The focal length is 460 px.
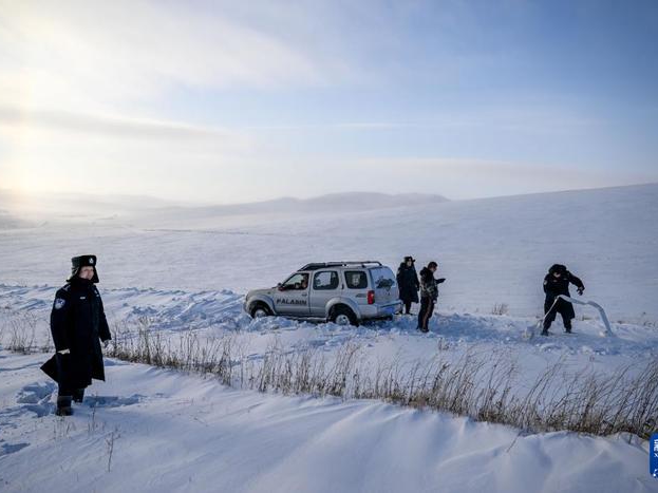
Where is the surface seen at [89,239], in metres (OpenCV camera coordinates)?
(-24.67, -0.74, 47.63)

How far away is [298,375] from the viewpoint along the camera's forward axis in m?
6.10

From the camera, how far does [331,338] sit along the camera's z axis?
10.1 metres

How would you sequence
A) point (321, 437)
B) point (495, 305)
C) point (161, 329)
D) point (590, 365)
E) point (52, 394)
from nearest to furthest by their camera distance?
point (321, 437)
point (52, 394)
point (590, 365)
point (161, 329)
point (495, 305)

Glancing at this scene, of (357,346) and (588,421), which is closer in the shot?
(588,421)

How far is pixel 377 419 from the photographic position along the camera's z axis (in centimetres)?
472

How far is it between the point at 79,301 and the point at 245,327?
22.1ft

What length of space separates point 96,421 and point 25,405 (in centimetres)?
110

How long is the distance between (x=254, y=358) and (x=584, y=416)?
214 inches

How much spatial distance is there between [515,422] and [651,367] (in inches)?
199

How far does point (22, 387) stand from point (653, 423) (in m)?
7.40

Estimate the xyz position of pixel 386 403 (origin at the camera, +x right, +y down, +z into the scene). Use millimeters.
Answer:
(655, 1803, 5217)

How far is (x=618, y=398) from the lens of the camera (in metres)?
6.20

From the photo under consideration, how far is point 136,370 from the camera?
6.99m

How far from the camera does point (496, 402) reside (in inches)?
219

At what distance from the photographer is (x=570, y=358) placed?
8887mm

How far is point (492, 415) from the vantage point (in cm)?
498

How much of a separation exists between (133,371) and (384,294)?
6.67 metres

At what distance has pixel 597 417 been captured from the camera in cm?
470

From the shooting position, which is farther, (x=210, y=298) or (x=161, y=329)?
(x=210, y=298)

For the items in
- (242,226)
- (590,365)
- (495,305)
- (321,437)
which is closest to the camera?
(321,437)

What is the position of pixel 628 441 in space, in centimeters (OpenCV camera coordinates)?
(285, 186, 427)

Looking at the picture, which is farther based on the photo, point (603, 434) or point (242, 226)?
point (242, 226)
